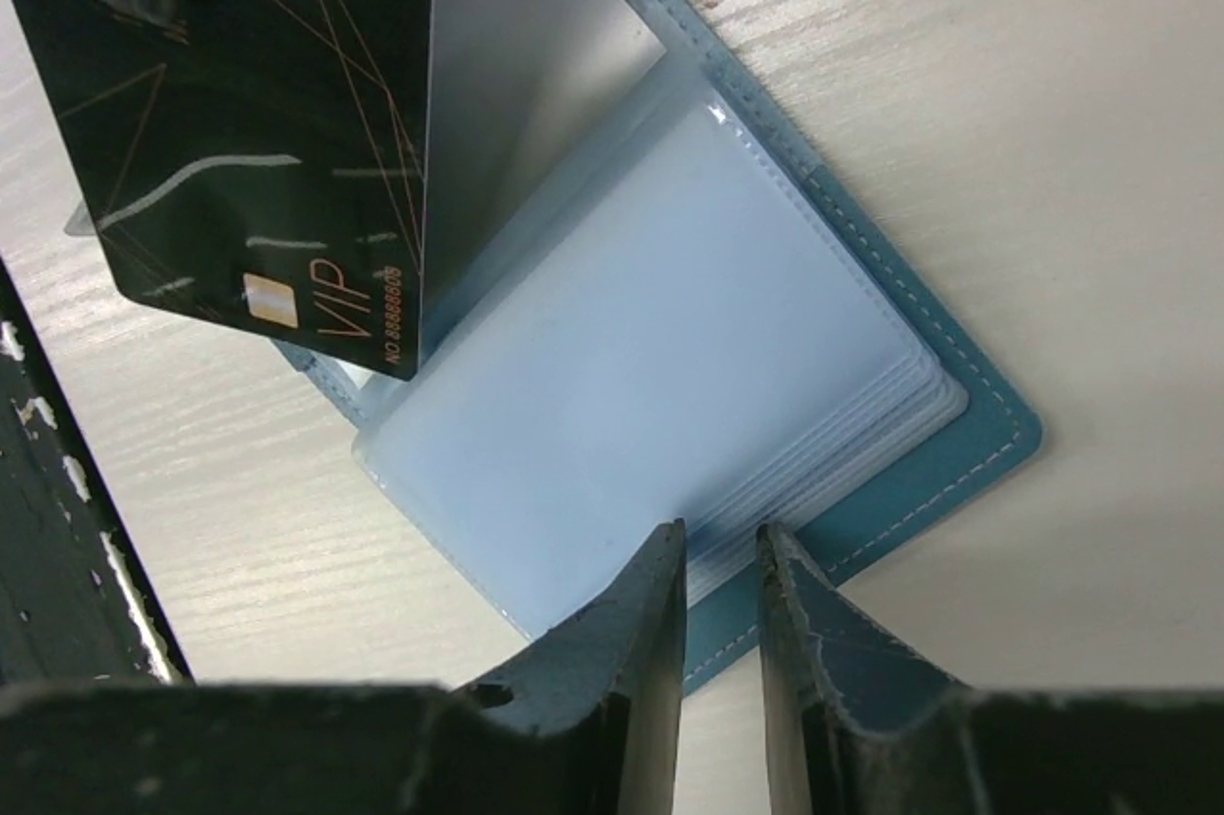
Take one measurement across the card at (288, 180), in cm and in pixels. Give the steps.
Actual span ≈ 5.4 cm
Edges: (77, 180), (423, 180)
Span in pixels = 423 − 77 = 346 px
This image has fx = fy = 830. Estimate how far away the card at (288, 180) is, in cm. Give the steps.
Distance = focal length × actual span ÷ span in pixels = 830 × 5.4 ÷ 346 = 13.0 cm
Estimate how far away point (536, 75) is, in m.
0.14
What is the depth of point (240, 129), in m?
0.12
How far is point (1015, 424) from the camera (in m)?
0.14
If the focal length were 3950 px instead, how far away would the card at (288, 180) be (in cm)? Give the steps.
Distance = focal length × actual span ÷ span in pixels = 3950 × 5.4 ÷ 346 = 61.6 cm
